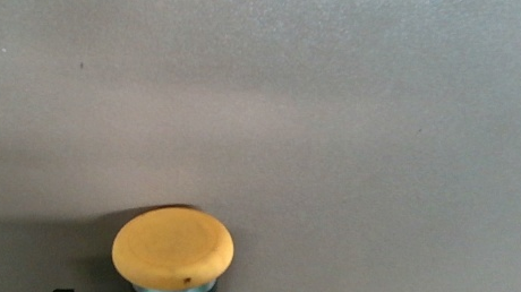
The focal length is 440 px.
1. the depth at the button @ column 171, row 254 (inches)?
About 5.3 inches.
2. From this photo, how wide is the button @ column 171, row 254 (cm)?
Around 3.8 centimeters, I'd say.
